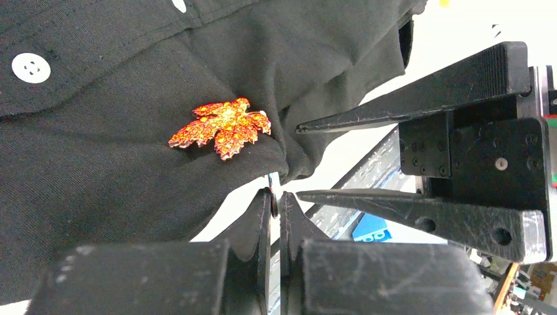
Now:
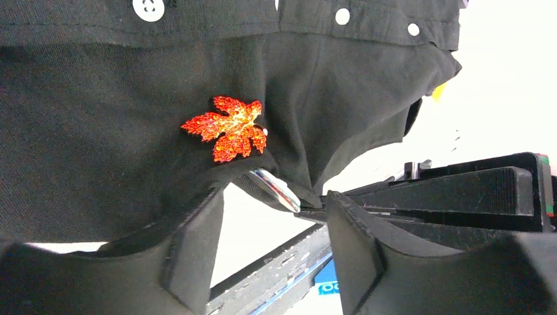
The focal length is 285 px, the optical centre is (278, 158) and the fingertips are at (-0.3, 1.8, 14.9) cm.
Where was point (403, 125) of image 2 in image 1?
[399, 56]
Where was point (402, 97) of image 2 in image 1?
[367, 35]
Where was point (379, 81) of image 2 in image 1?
[330, 31]
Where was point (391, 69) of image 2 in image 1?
[345, 9]
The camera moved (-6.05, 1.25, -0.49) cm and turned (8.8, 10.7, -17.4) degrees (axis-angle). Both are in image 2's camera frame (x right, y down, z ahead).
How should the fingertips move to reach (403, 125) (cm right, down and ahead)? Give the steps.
Match in image 1: (399, 56)
Lens distortion: small
Corrected for the turn = (399, 56) rotated by (-8.8, -10.7, 17.4) degrees = (354, 136)
Parallax in x = 354 − 403 = -49 px
Pixels from centre = 354 − 278 = 76 px
Depth = (focal length × move right − pixels from centre × move ahead) / parallax = (285 × (-6.05) − 76 × (-0.49)) / (-49) = (-1724.25 − (-37.24)) / (-49) = -1687.01 / (-49) = 34.4 cm
Right of the camera ≈ 15.2 cm
Down from the camera ≈ -4.1 cm
Offset = (right, down, depth) − fingertips = (15.2, -4.1, 34.4) − (-0.3, 1.8, 14.9) = (15.5, -5.9, 19.5) cm
Between the fingers? no
